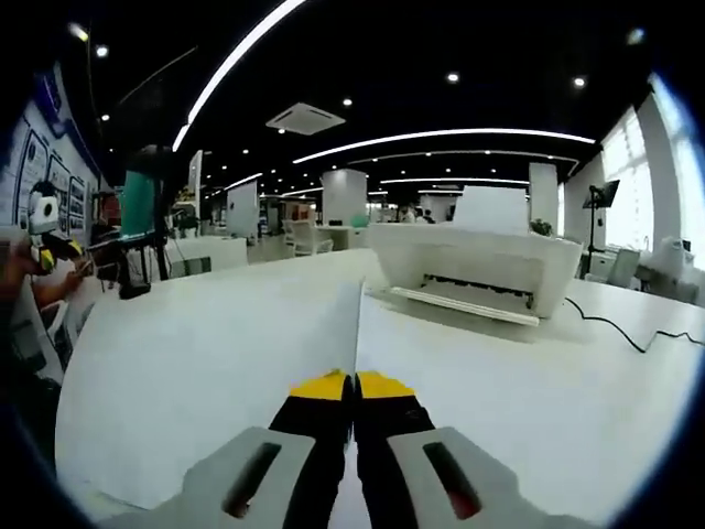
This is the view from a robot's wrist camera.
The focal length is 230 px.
how far away is pixel (487, 317) from the camera in this shot
(in millimetres) No need to be exact. Answer in JSON.
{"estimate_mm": 351}
distance from camera to pixel (249, 324), in millimetres? No need to be exact. Answer in JSON.
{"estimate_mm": 329}
Is pixel (251, 194) nearer the camera than pixel (370, 366) is? Answer in JSON.
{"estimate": false}
What's the range from the camera to pixel (456, 263), in millimetres? No need to be exact. Answer in JSON.
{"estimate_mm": 430}
Give me the depth of pixel (502, 385). (in millimetres) No need to be exact. Answer in JSON.
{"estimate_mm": 181}
